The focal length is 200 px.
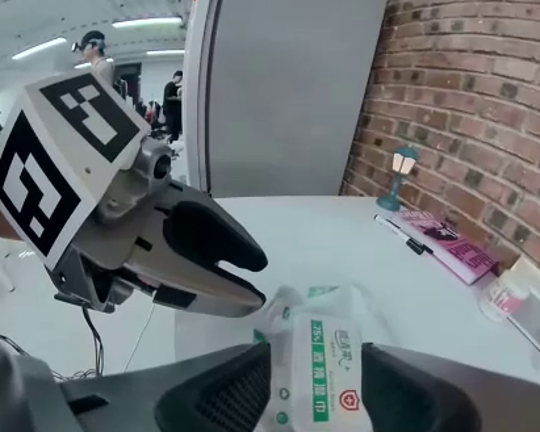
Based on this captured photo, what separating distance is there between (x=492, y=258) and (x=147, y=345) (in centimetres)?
63.1

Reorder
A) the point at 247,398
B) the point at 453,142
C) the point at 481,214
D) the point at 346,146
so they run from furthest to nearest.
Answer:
the point at 346,146 → the point at 453,142 → the point at 481,214 → the point at 247,398

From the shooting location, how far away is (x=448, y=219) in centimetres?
39.1

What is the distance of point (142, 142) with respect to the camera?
0.397 feet

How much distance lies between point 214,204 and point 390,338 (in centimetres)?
20.8

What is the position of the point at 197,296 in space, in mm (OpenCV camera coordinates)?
(-46, 48, 117)

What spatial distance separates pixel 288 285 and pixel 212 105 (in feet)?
1.629

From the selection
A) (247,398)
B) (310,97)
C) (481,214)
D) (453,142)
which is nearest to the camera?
(247,398)

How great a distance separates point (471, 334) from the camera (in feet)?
0.494

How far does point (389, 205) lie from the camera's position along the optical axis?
1.612ft

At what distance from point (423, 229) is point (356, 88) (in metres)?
0.511

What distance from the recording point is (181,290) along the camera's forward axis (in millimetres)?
112

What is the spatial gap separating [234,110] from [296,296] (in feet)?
1.692

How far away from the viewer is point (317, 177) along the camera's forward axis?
0.708 meters

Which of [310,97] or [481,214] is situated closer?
[481,214]

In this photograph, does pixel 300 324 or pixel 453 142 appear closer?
pixel 300 324

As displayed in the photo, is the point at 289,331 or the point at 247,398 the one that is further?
the point at 289,331

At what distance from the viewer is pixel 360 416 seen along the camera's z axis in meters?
0.081

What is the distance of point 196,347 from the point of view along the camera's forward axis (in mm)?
170

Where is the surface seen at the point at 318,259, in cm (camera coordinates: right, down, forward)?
(7.4, 6.6, 29.2)

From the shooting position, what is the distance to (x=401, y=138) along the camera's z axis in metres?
0.531

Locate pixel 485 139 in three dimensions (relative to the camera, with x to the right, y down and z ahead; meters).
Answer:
(0.474, -0.205, 0.288)

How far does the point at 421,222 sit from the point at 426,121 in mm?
311
